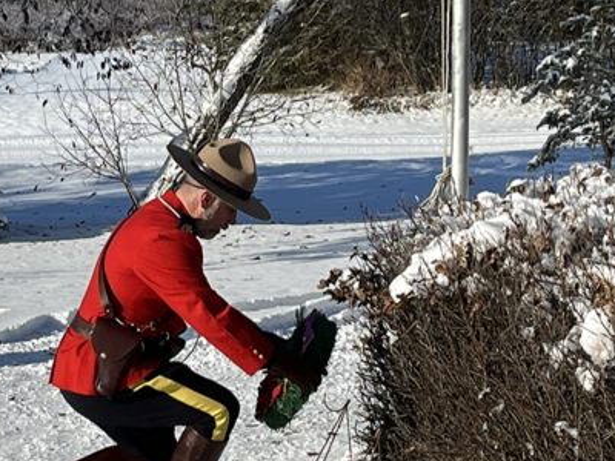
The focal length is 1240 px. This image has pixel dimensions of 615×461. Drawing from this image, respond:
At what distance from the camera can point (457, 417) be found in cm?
380

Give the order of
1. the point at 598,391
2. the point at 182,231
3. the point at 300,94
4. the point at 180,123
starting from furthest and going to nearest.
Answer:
the point at 300,94, the point at 180,123, the point at 182,231, the point at 598,391

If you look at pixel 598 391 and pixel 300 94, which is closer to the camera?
pixel 598 391

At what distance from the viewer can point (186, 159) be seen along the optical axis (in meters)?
4.15

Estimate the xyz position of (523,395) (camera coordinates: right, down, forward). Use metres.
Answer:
(0.59, 0.45, 3.49)

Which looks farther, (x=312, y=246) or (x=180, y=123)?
(x=180, y=123)

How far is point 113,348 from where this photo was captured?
4.20 metres

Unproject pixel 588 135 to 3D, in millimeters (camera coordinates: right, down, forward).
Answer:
(4291, -1456, 19241)

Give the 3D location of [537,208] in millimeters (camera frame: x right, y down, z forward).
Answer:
(833, -83, 4568)

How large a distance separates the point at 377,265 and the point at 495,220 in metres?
0.64

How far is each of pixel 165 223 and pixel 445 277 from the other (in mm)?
969

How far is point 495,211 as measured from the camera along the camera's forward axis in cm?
471

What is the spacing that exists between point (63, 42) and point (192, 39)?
2.34 meters

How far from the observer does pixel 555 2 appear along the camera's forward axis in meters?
29.5

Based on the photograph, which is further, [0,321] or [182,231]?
[0,321]

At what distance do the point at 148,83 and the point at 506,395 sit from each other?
10206 millimetres

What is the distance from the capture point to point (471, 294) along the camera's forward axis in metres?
4.12

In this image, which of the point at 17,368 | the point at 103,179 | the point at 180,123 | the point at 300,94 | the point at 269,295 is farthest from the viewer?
the point at 300,94

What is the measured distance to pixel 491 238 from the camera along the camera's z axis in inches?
168

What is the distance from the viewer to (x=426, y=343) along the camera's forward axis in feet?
13.3

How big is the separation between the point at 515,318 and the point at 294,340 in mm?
895

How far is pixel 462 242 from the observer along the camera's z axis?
435cm

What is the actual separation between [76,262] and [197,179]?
271 inches
